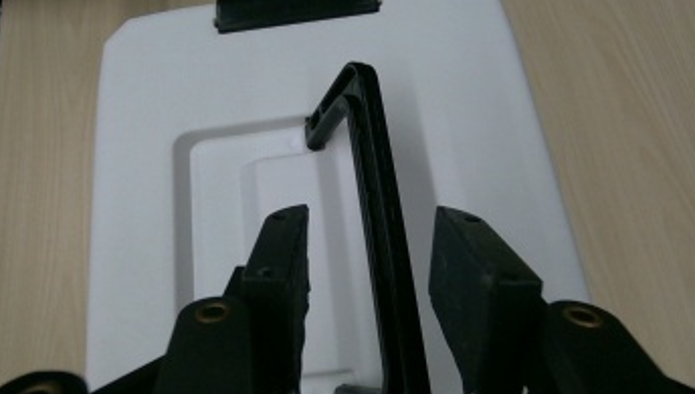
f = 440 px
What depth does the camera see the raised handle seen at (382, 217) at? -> Around 11.6 centimeters.
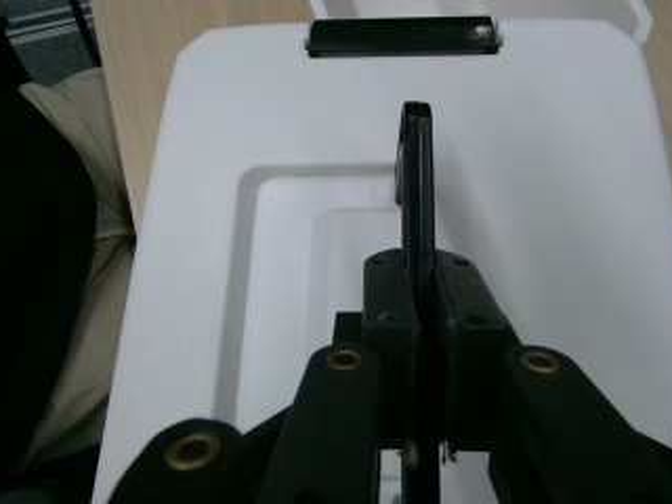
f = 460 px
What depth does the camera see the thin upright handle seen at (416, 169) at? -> Around 9.8 centimeters.
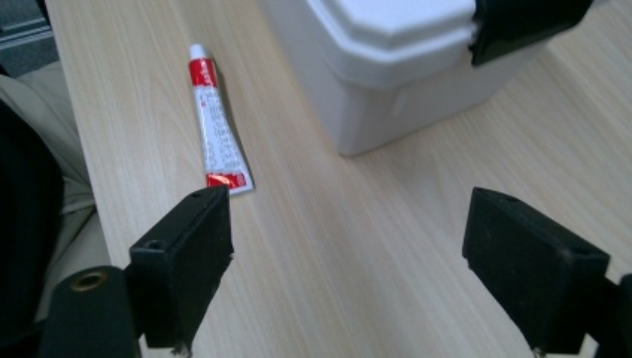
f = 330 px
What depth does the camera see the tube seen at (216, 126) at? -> Around 25.3 centimeters.
